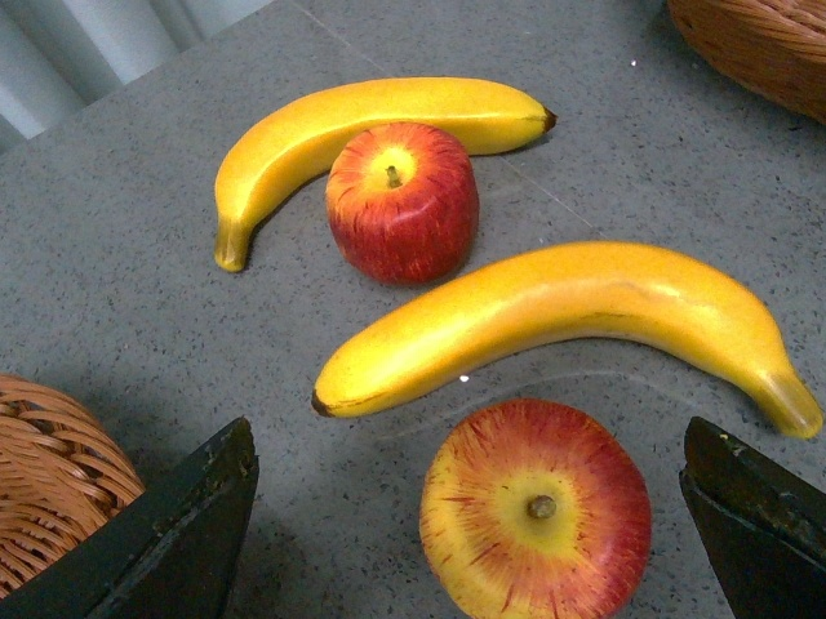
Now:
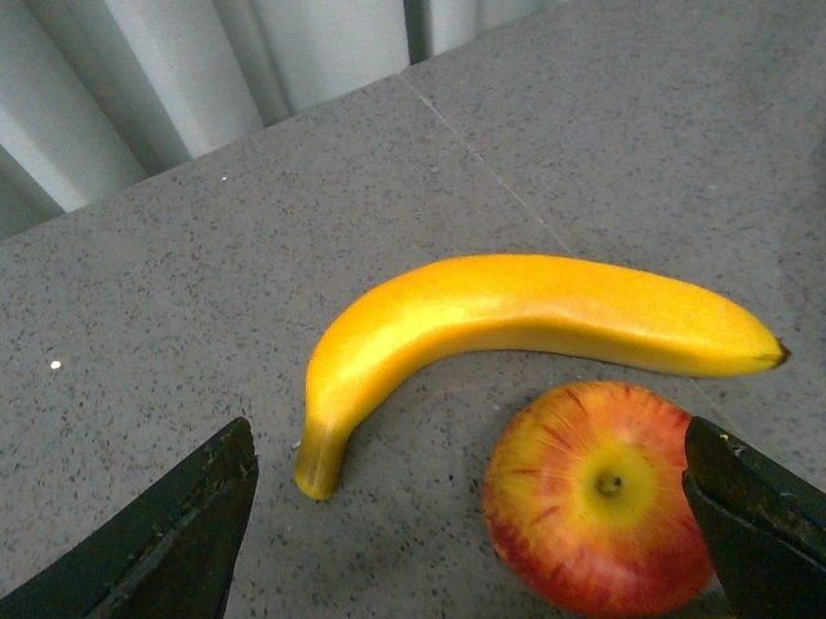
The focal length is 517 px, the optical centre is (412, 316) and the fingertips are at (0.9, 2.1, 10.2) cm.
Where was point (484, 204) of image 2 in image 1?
[352, 74]
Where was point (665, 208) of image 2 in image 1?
[489, 52]
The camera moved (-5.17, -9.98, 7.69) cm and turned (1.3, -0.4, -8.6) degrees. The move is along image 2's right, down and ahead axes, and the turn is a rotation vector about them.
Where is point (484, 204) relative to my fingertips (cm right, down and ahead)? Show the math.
In image 1: (352, 74)
Lens distortion: small
Without the rotation = (352, 74) rotated by (-1.3, 0.4, 8.6) degrees = (392, 82)
Disparity in y = 82 - 204 = -122 px
Pixels from centre = 82 - 316 = -234 px
Depth = (focal length · move down - pixels from centre · move ahead) / disparity = (517 · (-9.98) - (-234) · 7.69) / (-122) = (-5159.66 - (-1799.46)) / (-122) = -3360.2 / (-122) = 27.5 cm
Right of the camera = (x - centre x) · depth / focal length = (484 - 412) · 27.5 / 517 = 3.8 cm
Down from the camera = (y - centre y) · depth / focal length = (204 - 316) · 27.5 / 517 = -6.0 cm
From the fingertips = (right, down, depth) - fingertips = (3.8, -6.0, 27.5) - (0.9, 2.1, 10.2) = (2.9, -8.1, 17.3) cm
Would closing now pinch that exact spot? no
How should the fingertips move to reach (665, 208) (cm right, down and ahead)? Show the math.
In image 1: (489, 52)
Lens distortion: small
Without the rotation = (489, 52) rotated by (-1.3, 0.4, 8.6) degrees = (529, 81)
Disparity in x = 529 - 665 = -136 px
Pixels from centre = 529 - 412 = 117 px
Depth = (focal length · move right - pixels from centre · move ahead) / disparity = (517 · (-5.17) - 117 · 7.69) / (-136) = (-2672.89 - 899.73) / (-136) = -3572.62 / (-136) = 26.3 cm
Right of the camera = (x - centre x) · depth / focal length = (665 - 412) · 26.3 / 517 = 12.9 cm
Down from the camera = (y - centre y) · depth / focal length = (208 - 316) · 26.3 / 517 = -5.5 cm
From the fingertips = (right, down, depth) - fingertips = (12.9, -5.5, 26.3) - (0.9, 2.1, 10.2) = (12.0, -7.6, 16.1) cm
Would closing now pinch that exact spot? no
